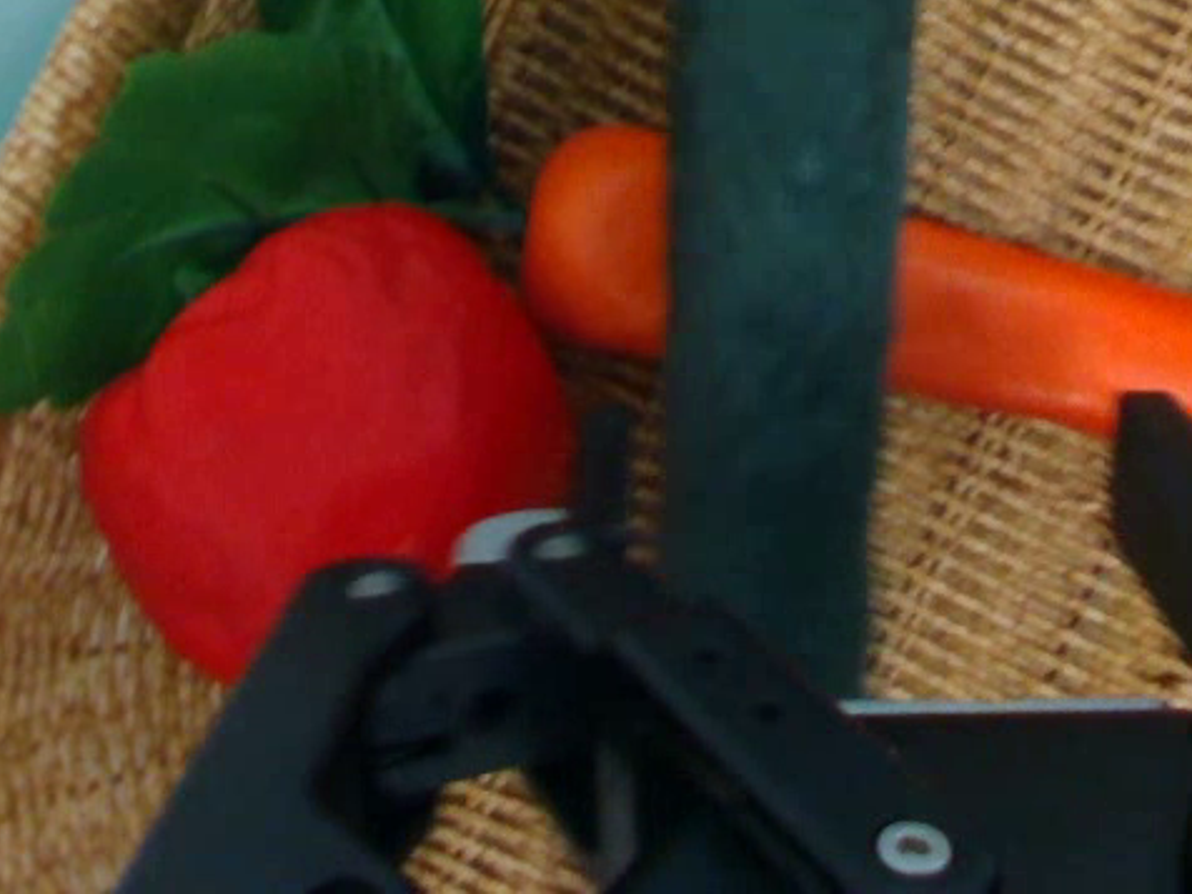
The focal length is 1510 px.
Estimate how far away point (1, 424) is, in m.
0.248
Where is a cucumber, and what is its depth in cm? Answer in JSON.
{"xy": [792, 196], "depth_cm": 20.7}
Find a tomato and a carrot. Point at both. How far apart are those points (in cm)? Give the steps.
Tomato: pixel (329, 416), depth ≈ 22.8 cm
Carrot: pixel (1078, 331), depth ≈ 25.4 cm
Gap across the image ≈ 12.1 cm
Depth gap = 25.4 - 22.8 = 2.6 cm
Straight-line distance = √(gap across the image² + depth gap²) = √(12.1² + 2.6²) = 12.4 cm
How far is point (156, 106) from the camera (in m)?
0.242
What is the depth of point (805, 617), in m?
0.217
